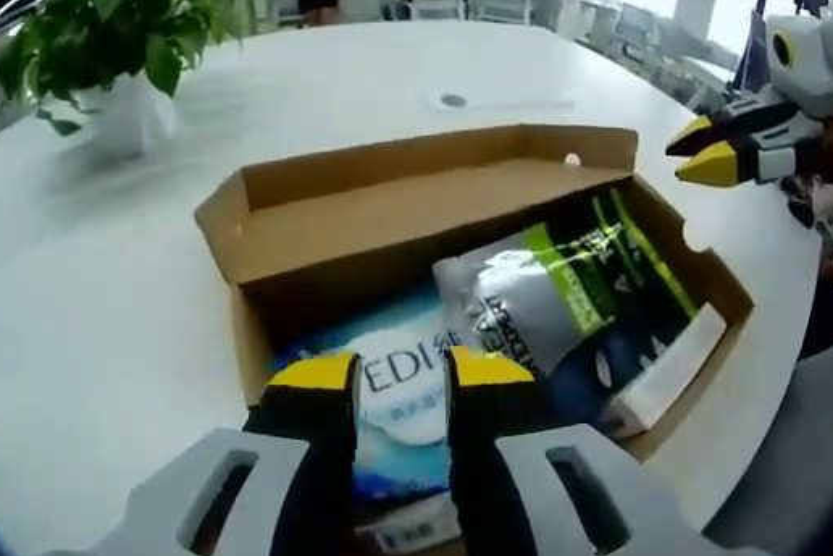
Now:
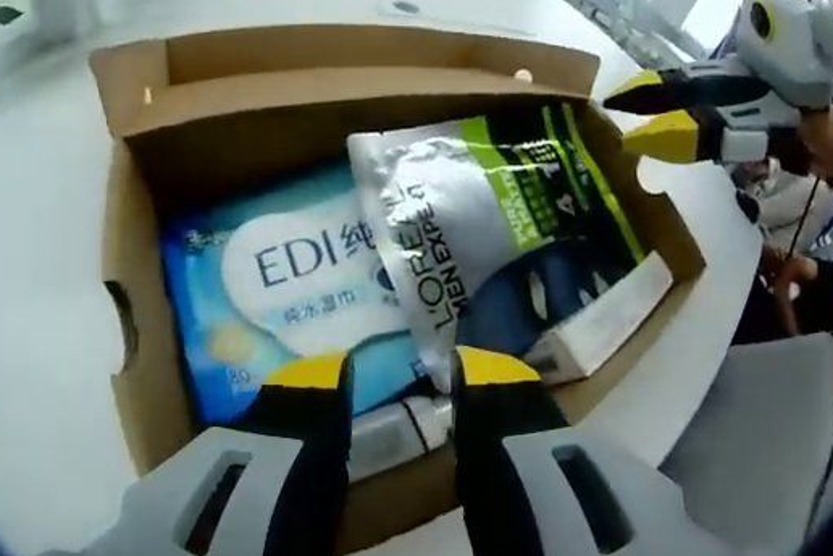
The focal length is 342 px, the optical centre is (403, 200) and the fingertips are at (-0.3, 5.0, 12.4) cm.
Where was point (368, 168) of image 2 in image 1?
[453, 290]
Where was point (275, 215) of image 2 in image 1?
[375, 333]
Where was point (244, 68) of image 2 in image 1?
[320, 190]
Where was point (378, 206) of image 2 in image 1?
[464, 319]
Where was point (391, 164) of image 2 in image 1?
[471, 282]
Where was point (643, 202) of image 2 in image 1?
[691, 262]
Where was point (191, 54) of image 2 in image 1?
[266, 180]
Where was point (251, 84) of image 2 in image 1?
[330, 207]
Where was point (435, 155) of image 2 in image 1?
[506, 267]
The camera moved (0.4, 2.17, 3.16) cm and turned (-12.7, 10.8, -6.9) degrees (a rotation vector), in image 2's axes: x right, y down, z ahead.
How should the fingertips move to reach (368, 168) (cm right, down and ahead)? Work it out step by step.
Match in image 1: (453, 290)
Lens distortion: too large to triangulate
Estimated depth ~ 15.0 cm
Right of the camera = (x - centre x) * depth / focal length = (368 - 403) * 15.0 / 342 = -1.5 cm
Down from the camera = (y - centre y) * depth / focal length = (168 - 200) * 15.0 / 342 = -1.4 cm
Offset = (right, down, depth) - fingertips = (-1.5, -1.4, 15.0) - (-0.3, 5.0, 12.4) = (-1.2, -6.4, 2.6) cm
Would the fingertips close on that exact spot? no
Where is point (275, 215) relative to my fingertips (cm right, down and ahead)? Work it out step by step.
Match in image 1: (375, 333)
Lens distortion: too large to triangulate
Estimated depth ~ 15.4 cm
Right of the camera ~ -6.1 cm
Down from the camera ~ 0.7 cm
Offset = (right, down, depth) - fingertips = (-6.1, 0.7, 15.4) - (-0.3, 5.0, 12.4) = (-5.8, -4.3, 3.0) cm
Would the fingertips close on that exact spot? no
